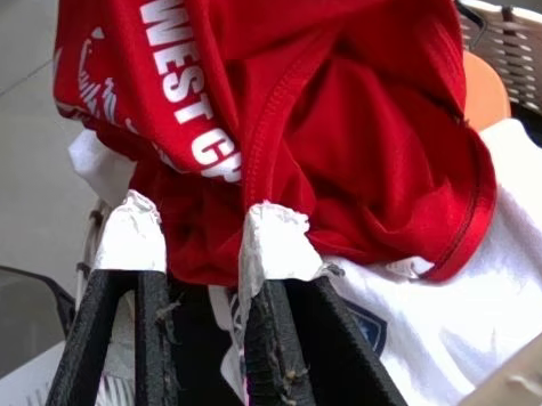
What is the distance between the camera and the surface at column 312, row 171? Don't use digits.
three hundred seventy-two millimetres
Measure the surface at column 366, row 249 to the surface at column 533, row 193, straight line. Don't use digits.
eighty-six millimetres
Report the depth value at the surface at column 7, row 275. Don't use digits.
six hundred thirty-nine millimetres
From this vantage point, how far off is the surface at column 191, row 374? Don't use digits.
four hundred fifty-four millimetres
